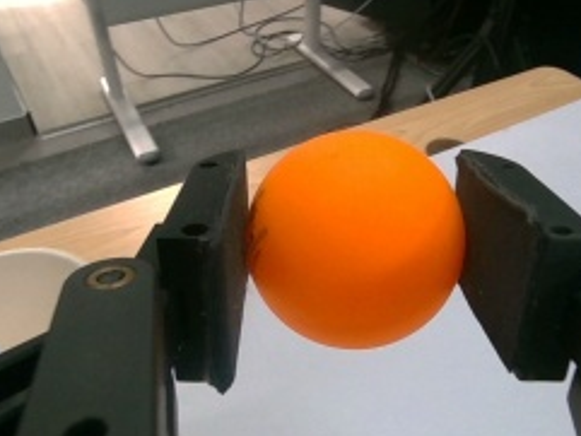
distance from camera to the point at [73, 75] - 204.0cm
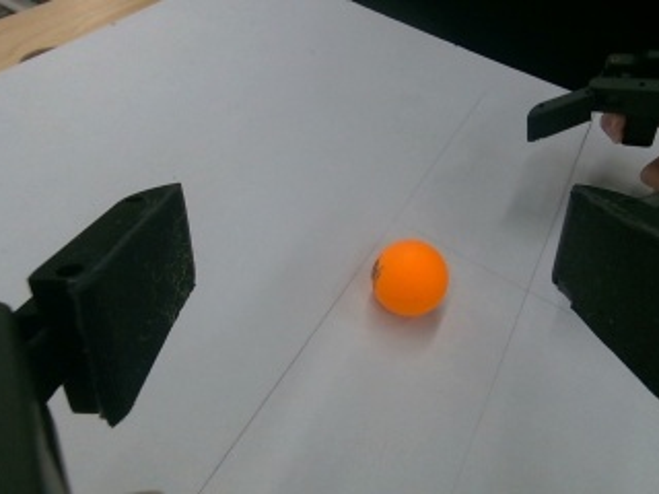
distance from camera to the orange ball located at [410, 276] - 21.8cm
